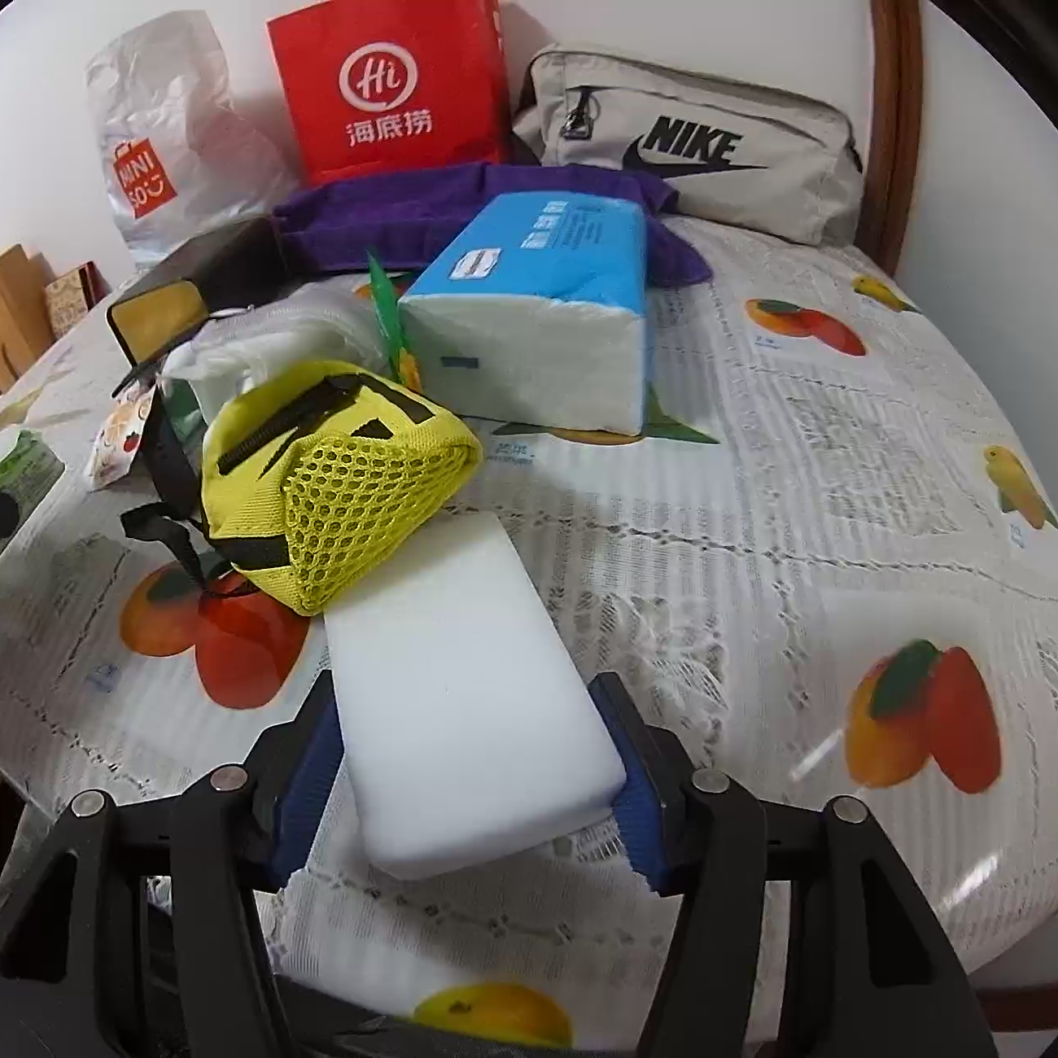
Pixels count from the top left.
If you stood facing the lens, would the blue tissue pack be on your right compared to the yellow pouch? no
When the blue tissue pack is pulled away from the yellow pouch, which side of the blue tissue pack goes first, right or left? right
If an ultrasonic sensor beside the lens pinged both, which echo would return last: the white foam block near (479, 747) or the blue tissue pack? the blue tissue pack
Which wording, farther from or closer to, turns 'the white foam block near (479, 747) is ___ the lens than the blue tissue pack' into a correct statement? closer to
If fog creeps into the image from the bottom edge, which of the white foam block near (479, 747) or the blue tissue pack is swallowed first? the white foam block
